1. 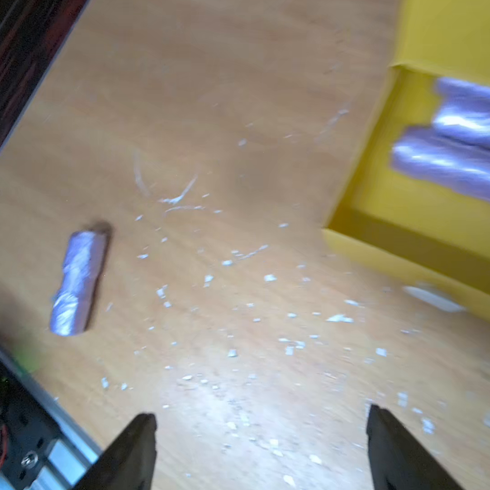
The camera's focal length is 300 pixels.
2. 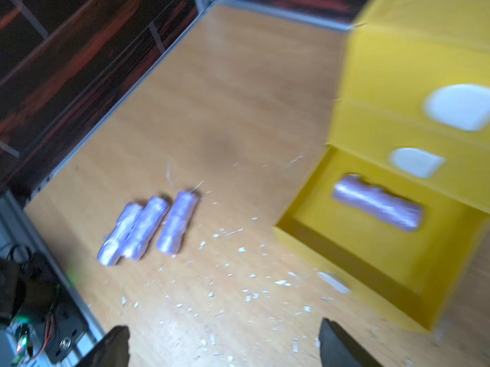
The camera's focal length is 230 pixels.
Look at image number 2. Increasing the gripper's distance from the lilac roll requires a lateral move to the left.
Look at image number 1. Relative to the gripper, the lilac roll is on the right.
